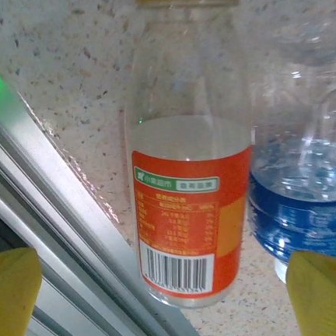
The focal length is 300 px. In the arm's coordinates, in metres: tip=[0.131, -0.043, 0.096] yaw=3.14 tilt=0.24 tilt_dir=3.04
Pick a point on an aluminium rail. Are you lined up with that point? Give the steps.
Aluminium rail: at (27, 162)
Where the gripper would land: (139, 187)
Offset right in the image: about -0.058 m
Offset up in the image: about -0.016 m, ignoring height (the point only appears above the landing spot because of the viewpoint)
Image right, in the arm's axes = (cos(yaw), sin(yaw)) = (cos(3.14), sin(3.14)) = (-1.000, 0.002)
Image up, in the arm's axes = (-sin(yaw), cos(yaw)) = (-0.002, -1.000)
Move = offset right * image right + offset up * image up = -0.058 * (-1.000, 0.002) + (-0.016) * (-0.002, -1.000) = (0.058, 0.016) m
New position = tip + move = (0.131, -0.043) + (0.058, 0.016) = (0.189, -0.027) m
Length of the move = sqrt(0.058^2 + 0.016^2) = 0.060 m
Lined up (within 0.02 m)? 0.060 >= 0.02, so no
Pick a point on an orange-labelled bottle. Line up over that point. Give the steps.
Orange-labelled bottle: at (190, 201)
Where the gripper would land: (139, 187)
Offset right in the image: about 0.020 m
Offset up in the image: about -0.003 m
Image right, in the arm's axes = (cos(yaw), sin(yaw)) = (cos(3.14), sin(3.14)) = (-1.000, 0.002)
Image up, in the arm's axes = (-sin(yaw), cos(yaw)) = (-0.002, -1.000)
Move = offset right * image right + offset up * image up = 0.020 * (-1.000, 0.002) + (-0.003) * (-0.002, -1.000) = (-0.020, 0.003) m
New position = tip + move = (0.131, -0.043) + (-0.020, 0.003) = (0.111, -0.040) m
Length of the move = sqrt((-0.020)^2 + 0.003^2) = 0.02022 m
Lined up already (within 0.02 m)? 0.02022 >= 0.02, so no
